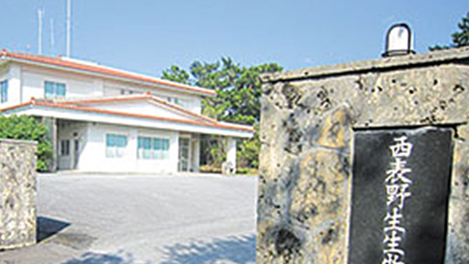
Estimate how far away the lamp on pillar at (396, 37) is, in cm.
215.4
